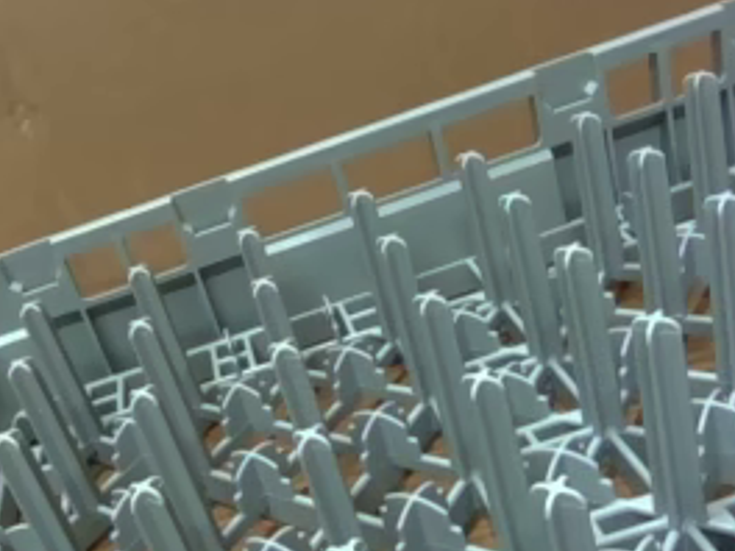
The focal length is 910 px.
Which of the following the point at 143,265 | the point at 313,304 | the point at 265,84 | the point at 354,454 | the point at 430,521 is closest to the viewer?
the point at 430,521

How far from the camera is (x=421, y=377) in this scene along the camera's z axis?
1.321 feet

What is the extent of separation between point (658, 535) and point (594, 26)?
38.2cm

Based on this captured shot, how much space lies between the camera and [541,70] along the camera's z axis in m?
0.457

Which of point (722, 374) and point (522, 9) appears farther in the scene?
point (522, 9)

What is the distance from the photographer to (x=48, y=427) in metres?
0.370

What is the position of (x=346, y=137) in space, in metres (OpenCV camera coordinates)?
(-0.012, -0.068, 0.451)

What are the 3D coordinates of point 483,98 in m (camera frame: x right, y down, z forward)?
(0.053, -0.085, 0.456)

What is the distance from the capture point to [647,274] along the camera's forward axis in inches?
16.00

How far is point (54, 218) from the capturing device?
59.0 cm

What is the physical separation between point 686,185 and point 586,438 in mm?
158

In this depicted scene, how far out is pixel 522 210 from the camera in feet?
1.337

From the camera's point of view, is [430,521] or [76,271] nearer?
[430,521]

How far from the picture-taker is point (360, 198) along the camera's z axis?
17.62 inches

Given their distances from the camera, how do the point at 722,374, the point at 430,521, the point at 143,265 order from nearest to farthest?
the point at 430,521
the point at 722,374
the point at 143,265

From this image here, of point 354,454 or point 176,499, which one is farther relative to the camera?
point 354,454

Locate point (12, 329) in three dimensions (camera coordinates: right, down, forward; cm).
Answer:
(-18.2, 2.8, 43.9)

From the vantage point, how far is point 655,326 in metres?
0.278

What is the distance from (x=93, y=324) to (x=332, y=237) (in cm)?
12.9

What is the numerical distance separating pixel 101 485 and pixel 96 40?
285 millimetres

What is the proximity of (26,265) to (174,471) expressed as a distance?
0.172 meters

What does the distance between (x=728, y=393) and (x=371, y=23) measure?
323 millimetres

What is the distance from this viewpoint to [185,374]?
0.437 m
